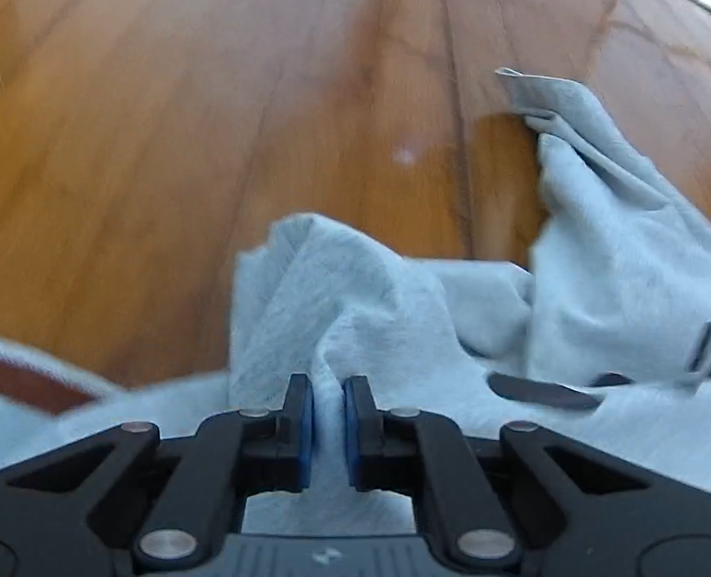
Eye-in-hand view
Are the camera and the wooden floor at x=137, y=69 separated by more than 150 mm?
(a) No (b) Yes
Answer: b
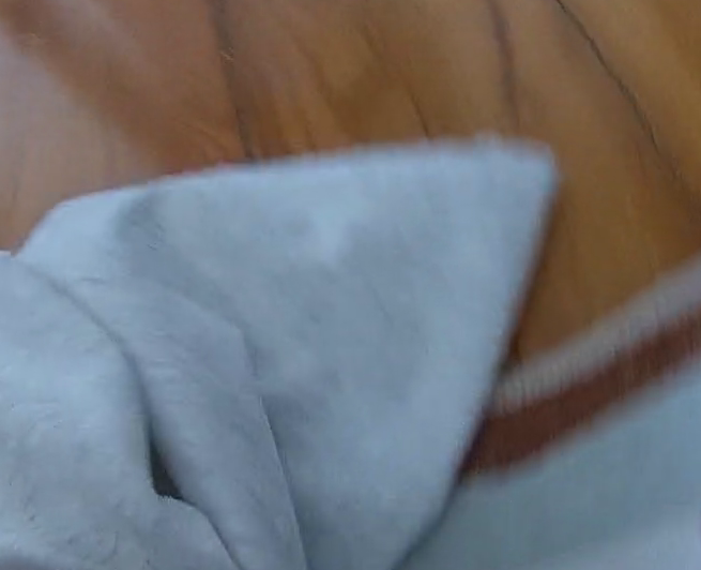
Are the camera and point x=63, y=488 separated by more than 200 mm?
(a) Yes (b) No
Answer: b
